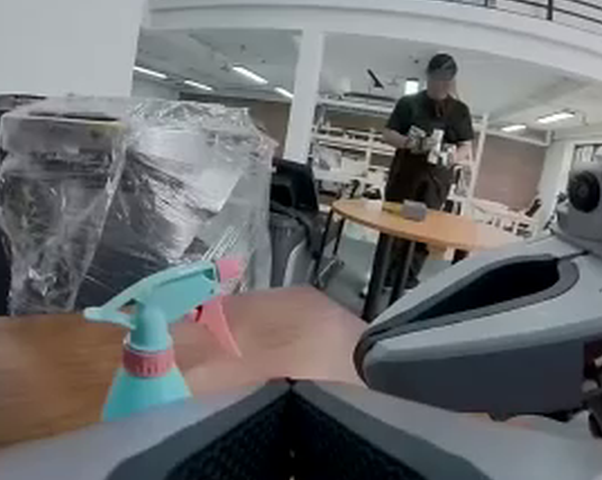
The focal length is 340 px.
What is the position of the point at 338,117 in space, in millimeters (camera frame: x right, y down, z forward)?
(473, -1542, 4081)

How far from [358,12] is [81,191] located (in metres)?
3.609

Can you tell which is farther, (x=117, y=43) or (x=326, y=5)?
(x=326, y=5)

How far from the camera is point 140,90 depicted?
196.46 inches

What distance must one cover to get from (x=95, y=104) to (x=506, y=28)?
12.438 ft

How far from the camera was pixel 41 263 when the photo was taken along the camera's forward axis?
56.0 cm

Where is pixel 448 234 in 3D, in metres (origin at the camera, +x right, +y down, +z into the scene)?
(0.626, -0.019, 1.381)

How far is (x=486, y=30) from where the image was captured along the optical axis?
2.844 meters

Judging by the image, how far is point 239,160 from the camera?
742mm

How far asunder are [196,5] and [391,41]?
2353mm

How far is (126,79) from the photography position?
2095 millimetres

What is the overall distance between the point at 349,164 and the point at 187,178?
3.341 meters

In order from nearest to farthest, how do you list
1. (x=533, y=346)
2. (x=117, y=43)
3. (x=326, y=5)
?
(x=533, y=346), (x=117, y=43), (x=326, y=5)

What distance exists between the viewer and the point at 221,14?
3399mm

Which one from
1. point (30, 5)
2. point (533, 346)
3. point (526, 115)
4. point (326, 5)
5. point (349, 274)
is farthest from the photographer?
point (526, 115)

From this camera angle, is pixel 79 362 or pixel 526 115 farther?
pixel 526 115

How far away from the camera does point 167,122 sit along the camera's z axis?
562 mm

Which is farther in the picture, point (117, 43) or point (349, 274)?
point (349, 274)

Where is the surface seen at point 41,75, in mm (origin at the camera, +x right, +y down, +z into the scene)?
(-1329, -827, 1347)

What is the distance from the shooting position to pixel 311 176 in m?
1.516

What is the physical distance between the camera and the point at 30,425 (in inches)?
9.43

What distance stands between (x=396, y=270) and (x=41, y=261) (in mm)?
1779

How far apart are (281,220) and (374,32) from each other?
2.809 metres
